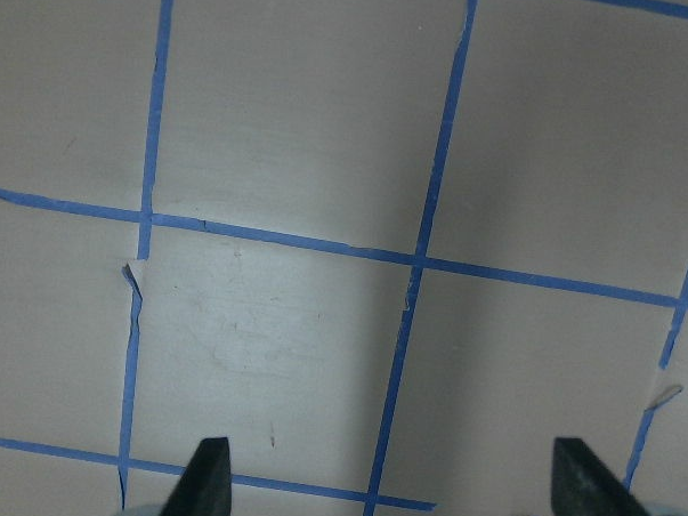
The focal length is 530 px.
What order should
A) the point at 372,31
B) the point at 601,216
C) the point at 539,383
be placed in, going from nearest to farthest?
the point at 372,31
the point at 601,216
the point at 539,383

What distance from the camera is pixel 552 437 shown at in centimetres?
51.0

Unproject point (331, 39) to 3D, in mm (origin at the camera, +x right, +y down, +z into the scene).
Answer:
(-10, -181, 438)

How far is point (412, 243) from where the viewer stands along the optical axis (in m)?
0.473

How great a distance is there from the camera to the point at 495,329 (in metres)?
0.488

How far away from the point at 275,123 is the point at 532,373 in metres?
0.329

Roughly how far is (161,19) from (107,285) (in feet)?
0.774

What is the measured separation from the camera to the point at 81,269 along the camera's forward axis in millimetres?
480

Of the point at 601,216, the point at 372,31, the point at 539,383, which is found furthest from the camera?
the point at 539,383

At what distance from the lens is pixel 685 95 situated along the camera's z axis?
1.459ft

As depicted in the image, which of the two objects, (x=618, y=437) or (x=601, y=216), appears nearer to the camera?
(x=601, y=216)

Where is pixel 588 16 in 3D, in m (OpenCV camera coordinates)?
(0.202, -0.199, 0.433)

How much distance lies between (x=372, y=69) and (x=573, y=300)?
27.5cm

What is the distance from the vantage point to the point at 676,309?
1.587ft

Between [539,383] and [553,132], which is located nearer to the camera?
[553,132]

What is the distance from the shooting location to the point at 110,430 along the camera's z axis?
20.16 inches

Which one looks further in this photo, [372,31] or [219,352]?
[219,352]

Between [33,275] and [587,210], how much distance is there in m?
0.501

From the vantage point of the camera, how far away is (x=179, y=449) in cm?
51.6

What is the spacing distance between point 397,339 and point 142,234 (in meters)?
0.251

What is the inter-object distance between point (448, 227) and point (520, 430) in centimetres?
21.3

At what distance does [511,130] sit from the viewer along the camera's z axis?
1.483 ft

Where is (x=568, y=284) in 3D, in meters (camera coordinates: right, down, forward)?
(0.204, 0.024, 0.478)
